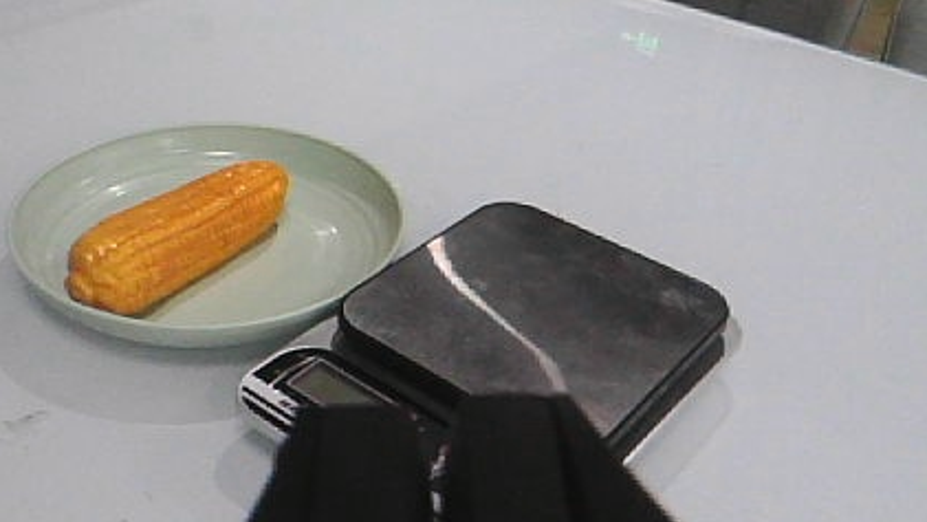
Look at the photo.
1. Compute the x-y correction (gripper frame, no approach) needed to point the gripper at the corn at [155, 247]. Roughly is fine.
It's 12 centimetres to the left and 13 centimetres down in the gripper's frame.
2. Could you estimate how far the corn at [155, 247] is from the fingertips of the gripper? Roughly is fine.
My estimate: 40 centimetres.
